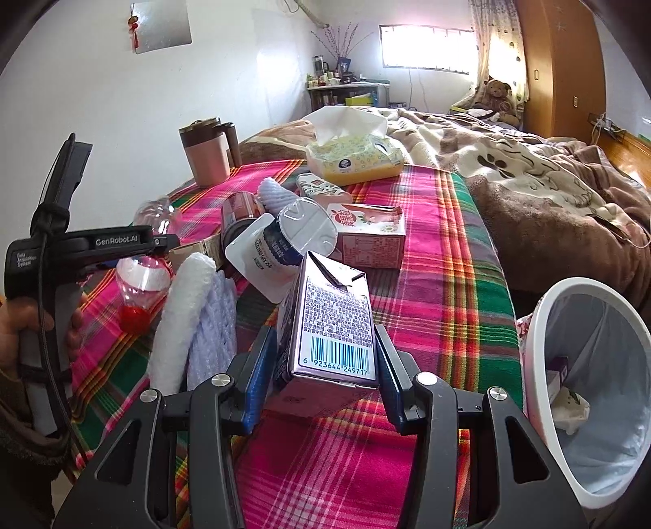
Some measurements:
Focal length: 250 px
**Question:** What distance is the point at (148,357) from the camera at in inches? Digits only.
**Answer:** 6.5

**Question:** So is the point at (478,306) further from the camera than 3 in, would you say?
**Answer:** Yes

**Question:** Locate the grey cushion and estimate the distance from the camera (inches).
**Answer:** Not in this picture

